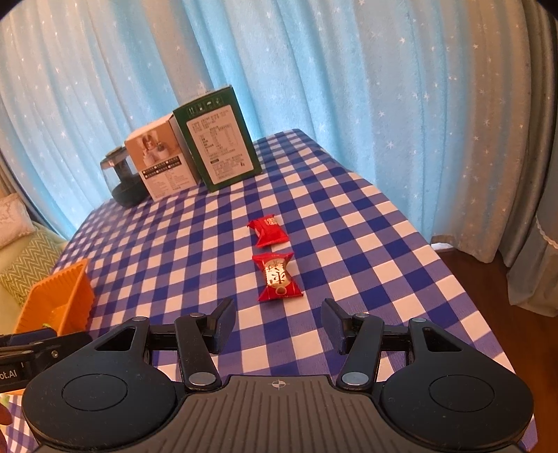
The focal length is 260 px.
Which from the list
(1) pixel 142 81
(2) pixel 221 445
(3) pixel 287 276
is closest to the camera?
(2) pixel 221 445

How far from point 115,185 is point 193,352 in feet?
2.512

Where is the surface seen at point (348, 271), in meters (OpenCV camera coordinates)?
(0.085, 0.037, 0.311)

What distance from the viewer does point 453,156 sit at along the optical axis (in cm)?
82.3

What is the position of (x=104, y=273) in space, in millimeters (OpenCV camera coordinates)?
(-364, 68, 457)

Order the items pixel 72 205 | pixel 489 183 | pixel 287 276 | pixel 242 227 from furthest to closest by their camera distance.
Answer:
pixel 72 205 > pixel 489 183 > pixel 242 227 > pixel 287 276

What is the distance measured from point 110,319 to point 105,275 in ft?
0.452

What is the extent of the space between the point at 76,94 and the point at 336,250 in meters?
1.131

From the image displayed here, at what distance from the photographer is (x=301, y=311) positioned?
0.944ft

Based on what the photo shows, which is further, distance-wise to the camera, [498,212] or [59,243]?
[59,243]

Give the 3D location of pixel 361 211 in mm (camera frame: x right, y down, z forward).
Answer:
(127, -46, 387)

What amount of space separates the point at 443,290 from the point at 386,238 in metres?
0.111

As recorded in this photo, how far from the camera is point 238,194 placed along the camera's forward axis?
0.509 m

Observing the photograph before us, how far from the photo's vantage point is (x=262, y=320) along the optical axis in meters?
0.293

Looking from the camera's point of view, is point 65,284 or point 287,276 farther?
point 65,284

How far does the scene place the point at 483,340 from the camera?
0.186m

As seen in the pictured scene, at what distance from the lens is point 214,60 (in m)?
0.678

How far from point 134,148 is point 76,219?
1017mm

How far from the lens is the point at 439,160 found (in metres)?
0.817

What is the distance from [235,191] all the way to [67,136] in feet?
3.114

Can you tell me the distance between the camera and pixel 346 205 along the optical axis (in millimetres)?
408

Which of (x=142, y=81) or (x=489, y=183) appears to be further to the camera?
(x=489, y=183)

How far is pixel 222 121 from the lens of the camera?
1.576 ft
